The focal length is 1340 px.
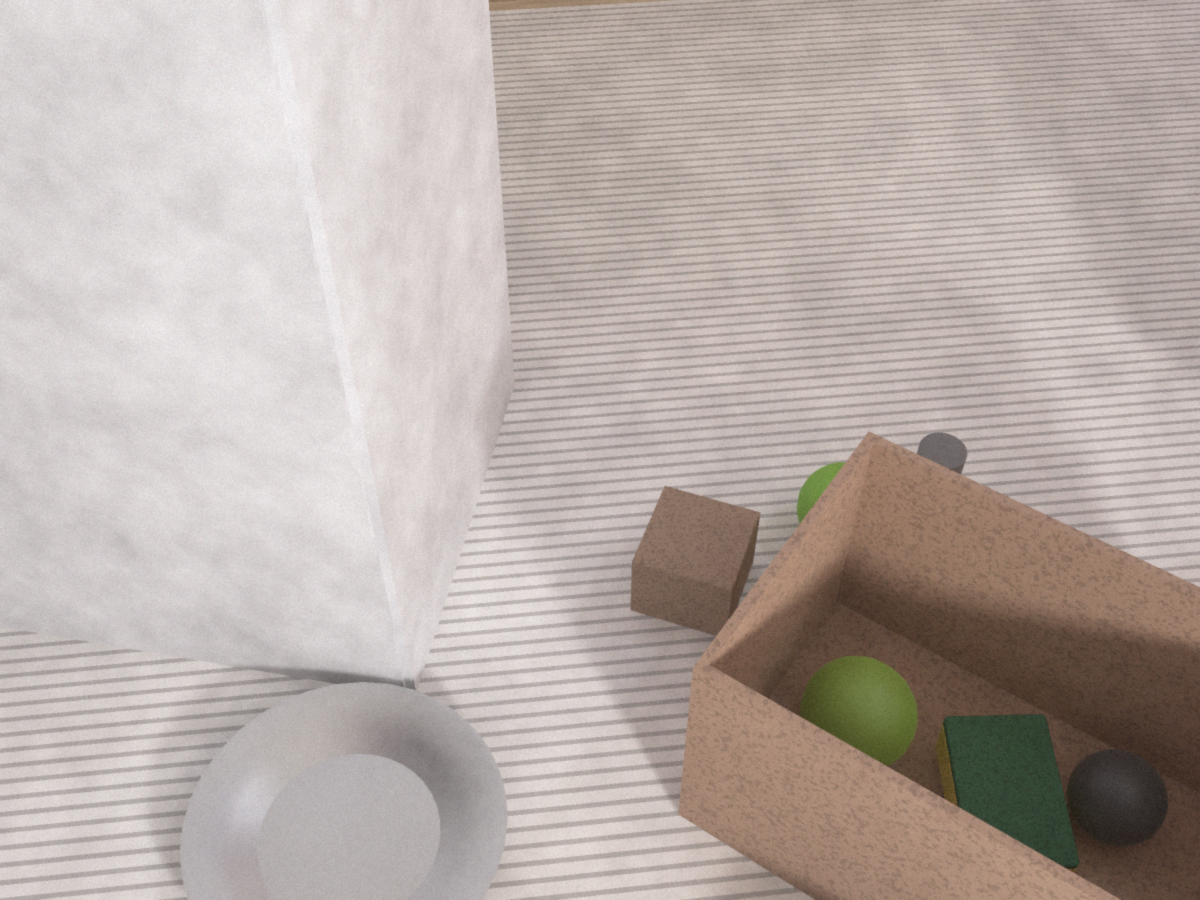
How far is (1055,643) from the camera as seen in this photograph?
821mm

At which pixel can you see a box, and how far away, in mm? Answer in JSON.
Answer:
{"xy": [693, 560], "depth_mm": 881}

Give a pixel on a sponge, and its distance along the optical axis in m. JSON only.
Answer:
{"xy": [1008, 780], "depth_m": 0.788}

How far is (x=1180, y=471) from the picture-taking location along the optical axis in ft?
3.303

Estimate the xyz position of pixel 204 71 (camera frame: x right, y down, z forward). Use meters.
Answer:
(-0.156, -0.150, 0.530)

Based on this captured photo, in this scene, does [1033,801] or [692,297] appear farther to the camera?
[692,297]

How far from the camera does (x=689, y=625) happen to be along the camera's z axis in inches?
35.90

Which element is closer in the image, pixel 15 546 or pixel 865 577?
pixel 15 546

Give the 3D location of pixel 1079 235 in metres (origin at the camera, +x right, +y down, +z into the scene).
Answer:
(0.424, -0.190, 1.185)

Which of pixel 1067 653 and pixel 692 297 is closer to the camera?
pixel 1067 653

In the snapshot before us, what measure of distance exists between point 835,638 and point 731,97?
0.631m

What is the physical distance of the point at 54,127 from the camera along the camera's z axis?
56.6cm

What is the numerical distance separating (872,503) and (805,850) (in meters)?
0.215

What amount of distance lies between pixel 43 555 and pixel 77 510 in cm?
6.7

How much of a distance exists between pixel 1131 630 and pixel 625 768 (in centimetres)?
31.5

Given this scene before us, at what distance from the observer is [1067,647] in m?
0.817

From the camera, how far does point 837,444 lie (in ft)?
3.360

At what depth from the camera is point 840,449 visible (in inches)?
40.19

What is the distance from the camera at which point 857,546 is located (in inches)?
34.37
